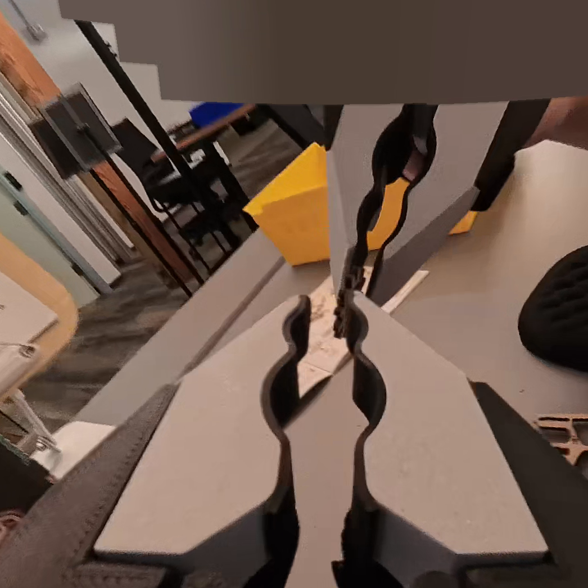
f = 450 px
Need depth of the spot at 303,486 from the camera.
12 in
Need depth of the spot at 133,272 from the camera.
177 in
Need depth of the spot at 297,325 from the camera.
5 in
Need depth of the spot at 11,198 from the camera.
156 in
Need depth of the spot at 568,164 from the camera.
20 in
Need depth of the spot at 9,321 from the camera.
17 in
